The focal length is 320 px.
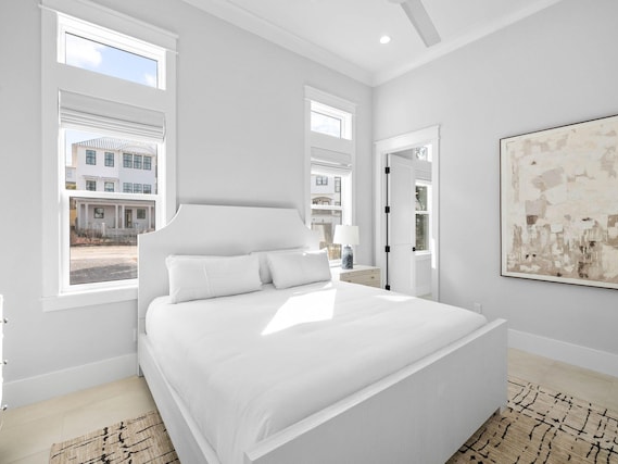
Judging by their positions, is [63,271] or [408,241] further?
[408,241]

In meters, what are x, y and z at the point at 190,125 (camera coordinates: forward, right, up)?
(2.88, -1.06, 0.95)

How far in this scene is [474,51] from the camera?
342 cm

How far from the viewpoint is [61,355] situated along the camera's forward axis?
2331 millimetres

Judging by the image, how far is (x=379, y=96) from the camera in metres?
4.43

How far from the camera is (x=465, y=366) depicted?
1.65 meters

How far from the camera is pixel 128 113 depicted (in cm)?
257

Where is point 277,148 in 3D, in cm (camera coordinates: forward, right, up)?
(348, -34, 91)

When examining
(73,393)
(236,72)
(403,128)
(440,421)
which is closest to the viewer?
(440,421)

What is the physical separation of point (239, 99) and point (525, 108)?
2.75 m

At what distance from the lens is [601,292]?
2634 mm

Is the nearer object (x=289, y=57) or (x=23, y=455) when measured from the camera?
(x=23, y=455)

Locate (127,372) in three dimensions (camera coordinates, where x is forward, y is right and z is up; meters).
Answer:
(2.58, -1.46, -1.13)

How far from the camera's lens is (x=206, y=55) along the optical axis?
2.98 metres

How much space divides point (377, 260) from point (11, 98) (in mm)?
3982

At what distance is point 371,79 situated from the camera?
4.45 m

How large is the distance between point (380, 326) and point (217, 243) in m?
1.75

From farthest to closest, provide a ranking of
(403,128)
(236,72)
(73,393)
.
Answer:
1. (403,128)
2. (236,72)
3. (73,393)

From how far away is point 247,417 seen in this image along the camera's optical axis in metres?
1.06

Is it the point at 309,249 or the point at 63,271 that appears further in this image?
the point at 309,249

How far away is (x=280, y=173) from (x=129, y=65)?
5.34ft

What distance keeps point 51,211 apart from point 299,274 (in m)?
1.92

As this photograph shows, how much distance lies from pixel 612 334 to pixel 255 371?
299cm
